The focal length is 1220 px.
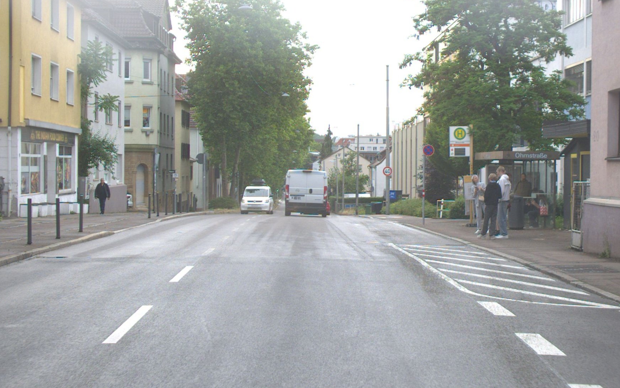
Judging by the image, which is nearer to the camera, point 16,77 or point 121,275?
point 121,275

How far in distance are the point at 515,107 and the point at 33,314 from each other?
31.8m

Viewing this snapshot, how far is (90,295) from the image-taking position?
15.1 meters

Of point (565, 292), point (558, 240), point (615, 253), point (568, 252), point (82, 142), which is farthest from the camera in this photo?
point (82, 142)

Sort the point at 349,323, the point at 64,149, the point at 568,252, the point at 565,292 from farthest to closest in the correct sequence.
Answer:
the point at 64,149
the point at 568,252
the point at 565,292
the point at 349,323

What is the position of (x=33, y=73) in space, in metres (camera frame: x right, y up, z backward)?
(-9.80, 4.23, -43.23)

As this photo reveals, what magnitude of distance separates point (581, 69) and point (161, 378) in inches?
1872

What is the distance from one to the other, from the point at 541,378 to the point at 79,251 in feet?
51.6

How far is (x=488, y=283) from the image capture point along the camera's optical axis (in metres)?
18.7

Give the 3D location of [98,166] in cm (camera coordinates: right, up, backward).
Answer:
(-994, 127, -5736)

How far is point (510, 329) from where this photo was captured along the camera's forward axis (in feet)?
42.1

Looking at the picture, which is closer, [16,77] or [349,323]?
[349,323]

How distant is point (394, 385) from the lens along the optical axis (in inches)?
353

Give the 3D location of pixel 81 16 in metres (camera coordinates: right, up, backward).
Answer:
(-10.00, 7.71, -53.36)

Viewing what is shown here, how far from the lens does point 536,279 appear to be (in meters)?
20.0

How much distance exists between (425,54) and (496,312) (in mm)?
33931

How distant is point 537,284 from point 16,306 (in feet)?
28.8

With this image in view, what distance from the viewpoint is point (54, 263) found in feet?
67.5

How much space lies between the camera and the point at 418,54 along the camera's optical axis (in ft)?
157

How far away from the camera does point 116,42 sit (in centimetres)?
6331

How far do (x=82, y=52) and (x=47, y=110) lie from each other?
765 centimetres

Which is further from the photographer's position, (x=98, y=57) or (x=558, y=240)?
(x=98, y=57)

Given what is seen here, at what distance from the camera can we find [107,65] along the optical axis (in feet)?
178
